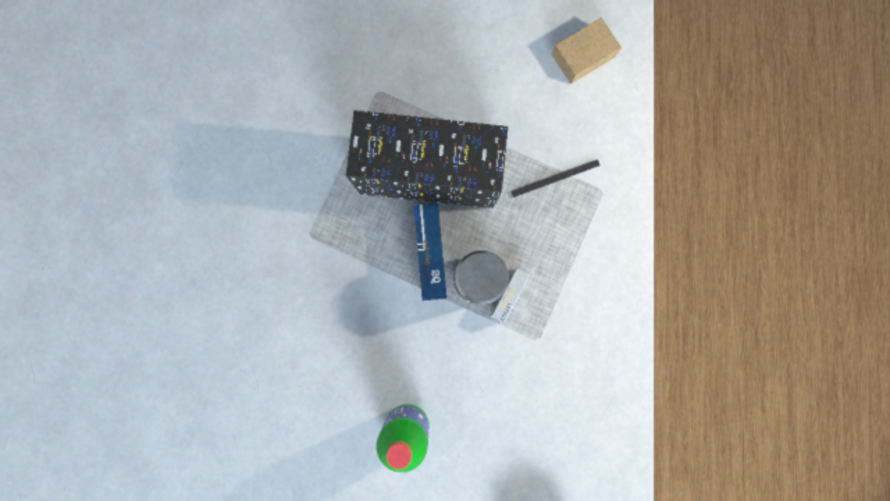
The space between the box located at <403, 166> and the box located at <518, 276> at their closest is 101 mm.
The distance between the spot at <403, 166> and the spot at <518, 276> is 239 mm.
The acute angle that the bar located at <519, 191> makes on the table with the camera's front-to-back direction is 67°.
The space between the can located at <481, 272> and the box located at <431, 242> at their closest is 13 mm.
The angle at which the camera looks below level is 85°.
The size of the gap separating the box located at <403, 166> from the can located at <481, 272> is 77 mm.
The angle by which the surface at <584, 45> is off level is 0°.
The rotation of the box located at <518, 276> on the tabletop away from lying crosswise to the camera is 62°.
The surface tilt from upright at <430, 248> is 90°.
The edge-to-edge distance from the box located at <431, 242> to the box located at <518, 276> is 71 mm.
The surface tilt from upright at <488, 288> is 90°.
